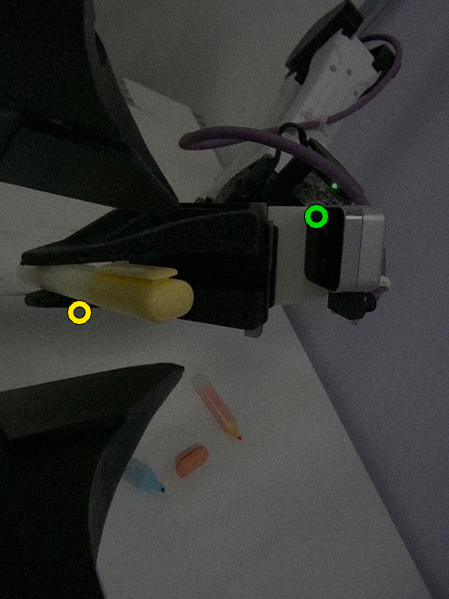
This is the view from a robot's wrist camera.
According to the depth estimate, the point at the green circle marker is 8in from the camera.
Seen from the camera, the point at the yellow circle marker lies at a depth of 18in.
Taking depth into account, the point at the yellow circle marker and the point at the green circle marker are 14in apart.
